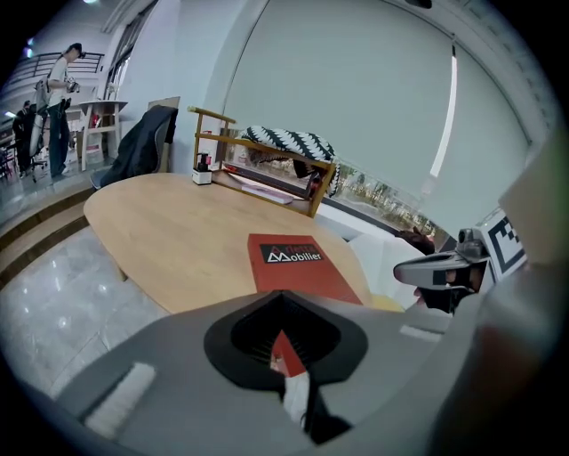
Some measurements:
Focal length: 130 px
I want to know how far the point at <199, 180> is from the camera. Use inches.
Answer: 19.8 in
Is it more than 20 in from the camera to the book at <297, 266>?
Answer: no
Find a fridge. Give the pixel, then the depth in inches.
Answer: not found
